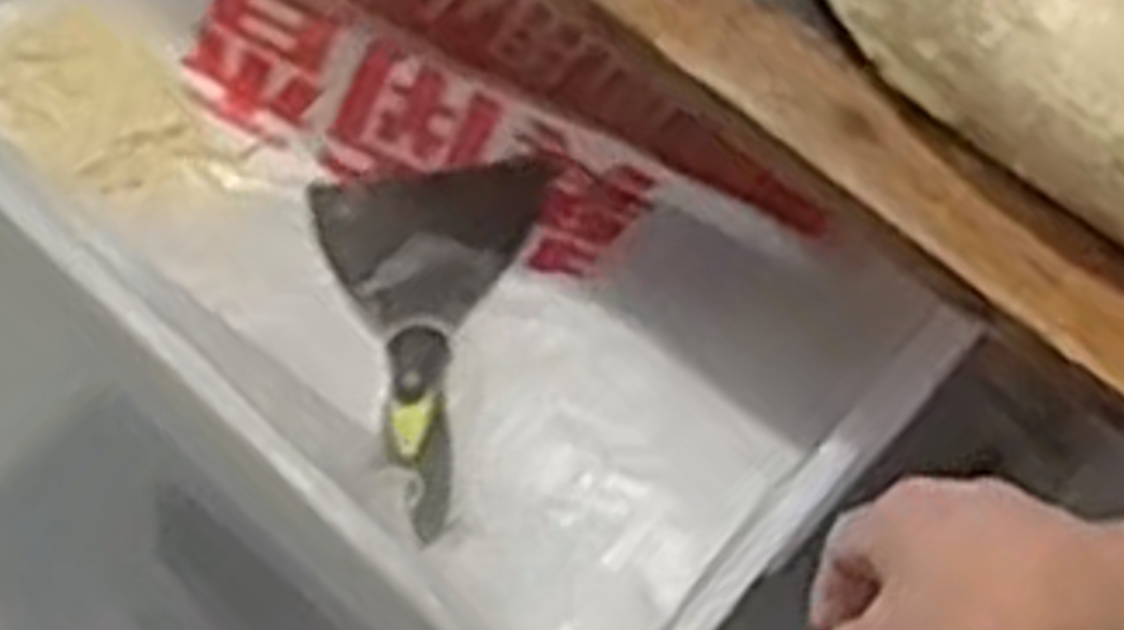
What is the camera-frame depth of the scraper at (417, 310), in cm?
96.3
